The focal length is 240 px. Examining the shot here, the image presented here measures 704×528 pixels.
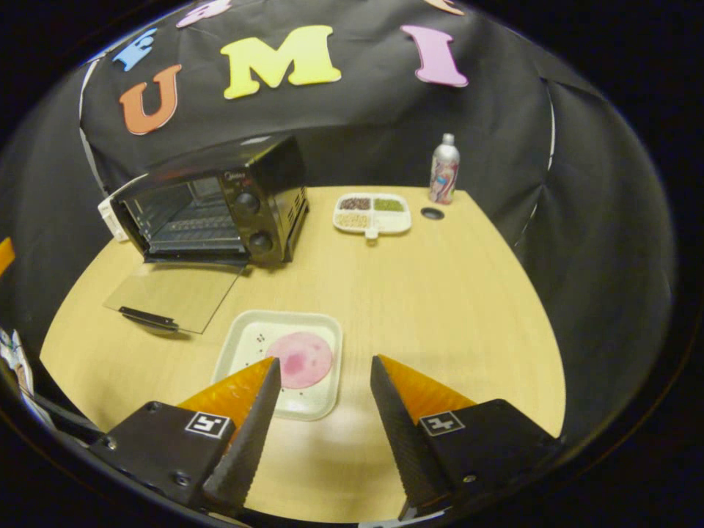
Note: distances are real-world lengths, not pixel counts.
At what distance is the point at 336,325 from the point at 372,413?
124 millimetres

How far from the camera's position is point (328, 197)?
0.552 metres

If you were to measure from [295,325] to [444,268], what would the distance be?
0.244 meters

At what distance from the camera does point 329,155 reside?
61.9cm

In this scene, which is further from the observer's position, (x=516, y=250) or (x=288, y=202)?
(x=516, y=250)

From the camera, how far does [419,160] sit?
0.624m

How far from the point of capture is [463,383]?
0.208m

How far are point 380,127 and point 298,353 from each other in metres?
0.654

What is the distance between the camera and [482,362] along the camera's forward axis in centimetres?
22.6

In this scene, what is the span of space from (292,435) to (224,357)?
12.8 cm

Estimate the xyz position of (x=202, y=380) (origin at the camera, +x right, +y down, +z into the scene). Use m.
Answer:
(-0.176, 0.161, 0.206)

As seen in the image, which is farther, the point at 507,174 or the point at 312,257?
the point at 507,174

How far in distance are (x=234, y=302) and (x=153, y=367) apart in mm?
175

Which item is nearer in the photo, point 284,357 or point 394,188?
point 284,357

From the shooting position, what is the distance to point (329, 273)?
1.140ft

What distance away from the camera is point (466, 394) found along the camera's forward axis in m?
0.198

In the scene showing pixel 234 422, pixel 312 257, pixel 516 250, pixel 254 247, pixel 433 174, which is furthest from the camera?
pixel 516 250

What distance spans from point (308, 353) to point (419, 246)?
0.270 meters

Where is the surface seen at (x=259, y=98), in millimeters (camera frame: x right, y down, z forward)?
(-243, -553, 475)

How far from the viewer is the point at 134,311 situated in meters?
0.229

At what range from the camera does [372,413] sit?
0.191 meters

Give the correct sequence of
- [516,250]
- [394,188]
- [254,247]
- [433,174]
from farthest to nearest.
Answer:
[516,250] → [394,188] → [433,174] → [254,247]

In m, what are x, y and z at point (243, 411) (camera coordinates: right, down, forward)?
(-0.044, 0.073, 0.074)
